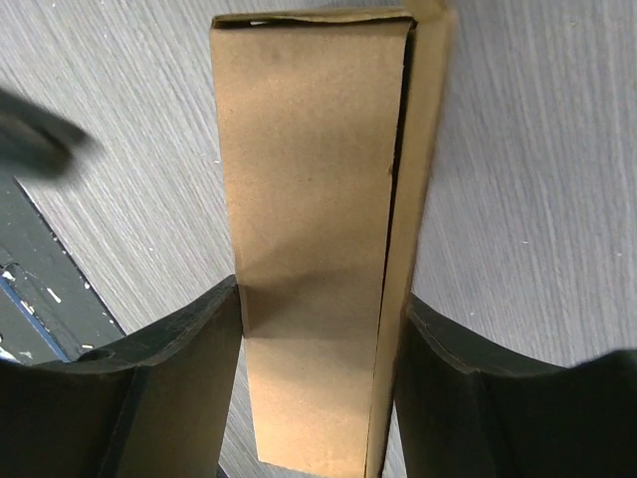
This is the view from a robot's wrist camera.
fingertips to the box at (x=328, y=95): 3.0 inches.
